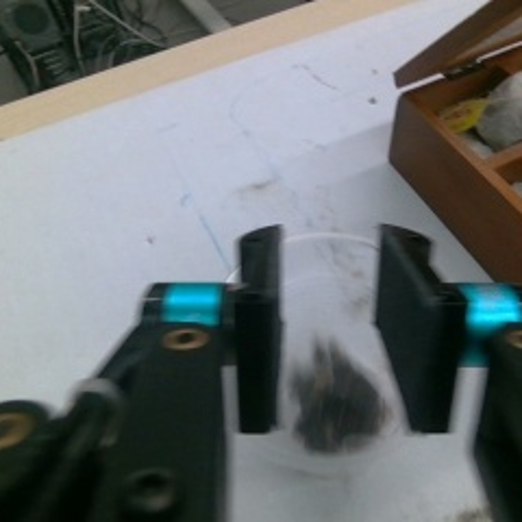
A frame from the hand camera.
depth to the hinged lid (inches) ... 8.2
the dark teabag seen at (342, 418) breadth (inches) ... 1.7
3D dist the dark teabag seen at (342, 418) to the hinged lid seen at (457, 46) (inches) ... 6.7
